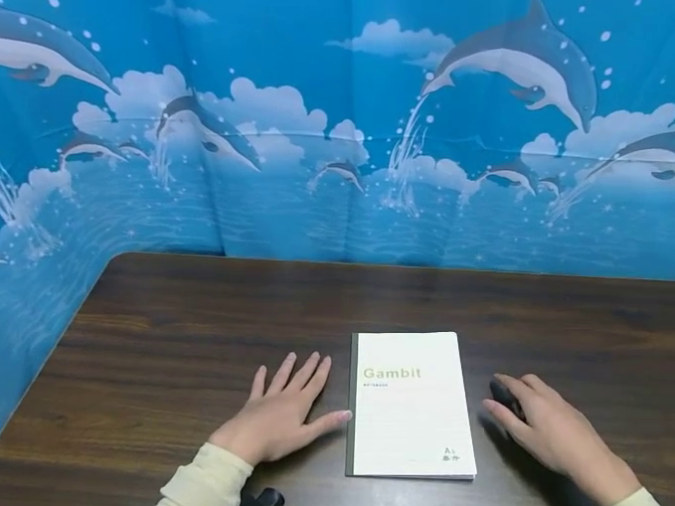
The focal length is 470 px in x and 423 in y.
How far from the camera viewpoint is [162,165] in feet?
2.29

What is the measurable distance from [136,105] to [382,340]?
470 mm

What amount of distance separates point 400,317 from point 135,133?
46.2cm

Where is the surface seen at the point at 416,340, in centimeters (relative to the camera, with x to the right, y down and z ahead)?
(10.7, 13.3, 62.9)

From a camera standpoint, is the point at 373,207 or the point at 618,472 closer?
the point at 618,472

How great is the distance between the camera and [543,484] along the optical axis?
0.50 meters

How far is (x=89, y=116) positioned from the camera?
2.069ft

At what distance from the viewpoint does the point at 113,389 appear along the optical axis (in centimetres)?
59.9

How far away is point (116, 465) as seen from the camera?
533 millimetres

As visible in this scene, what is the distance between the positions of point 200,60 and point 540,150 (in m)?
0.41

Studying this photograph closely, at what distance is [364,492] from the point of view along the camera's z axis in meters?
0.50

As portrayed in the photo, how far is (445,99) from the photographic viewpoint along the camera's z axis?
21.96 inches

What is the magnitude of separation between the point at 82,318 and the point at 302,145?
1.415 feet

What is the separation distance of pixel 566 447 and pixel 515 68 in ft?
1.44

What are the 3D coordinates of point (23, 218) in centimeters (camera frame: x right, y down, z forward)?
(-38.2, -4.6, 59.2)

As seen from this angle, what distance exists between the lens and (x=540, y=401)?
492mm

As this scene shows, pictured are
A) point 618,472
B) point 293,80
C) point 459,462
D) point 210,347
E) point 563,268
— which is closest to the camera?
point 618,472

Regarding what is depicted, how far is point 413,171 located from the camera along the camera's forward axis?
64.5 cm

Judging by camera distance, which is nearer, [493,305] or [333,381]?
[333,381]

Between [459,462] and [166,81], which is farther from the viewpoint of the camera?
[166,81]

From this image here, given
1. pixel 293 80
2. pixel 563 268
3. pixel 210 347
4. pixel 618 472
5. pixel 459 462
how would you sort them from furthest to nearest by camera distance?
pixel 563 268
pixel 210 347
pixel 293 80
pixel 459 462
pixel 618 472

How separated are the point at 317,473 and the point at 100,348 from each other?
355mm

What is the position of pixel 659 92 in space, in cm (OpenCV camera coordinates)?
(35.0, -19.4, 50.9)
